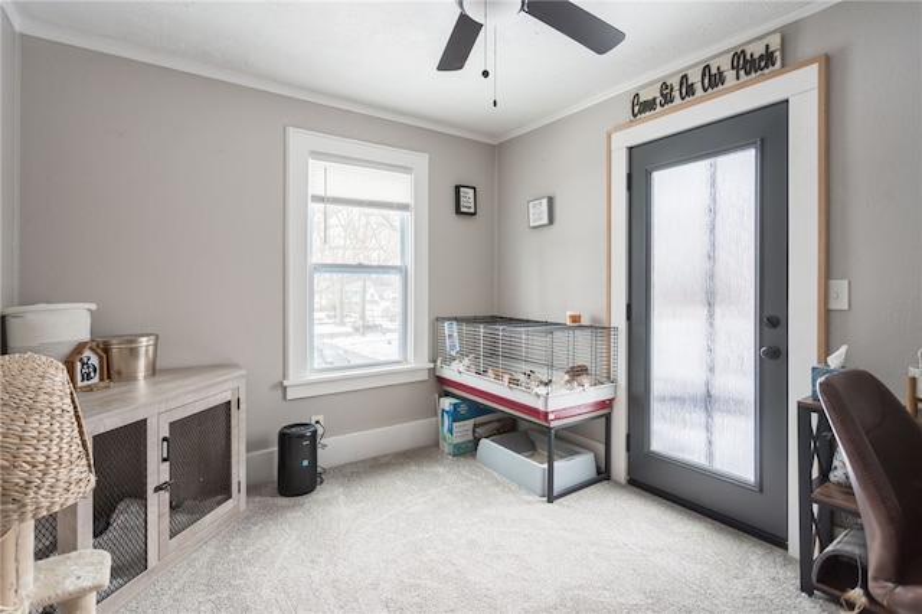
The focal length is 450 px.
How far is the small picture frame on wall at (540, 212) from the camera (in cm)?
346.3
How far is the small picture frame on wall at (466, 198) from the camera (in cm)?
374.2
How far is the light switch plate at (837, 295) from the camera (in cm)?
202.3
